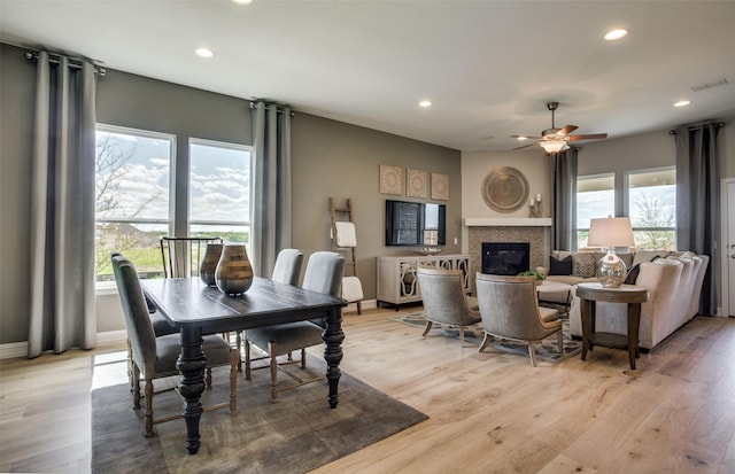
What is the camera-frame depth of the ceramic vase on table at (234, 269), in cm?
248.4
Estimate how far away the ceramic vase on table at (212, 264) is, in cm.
287.3
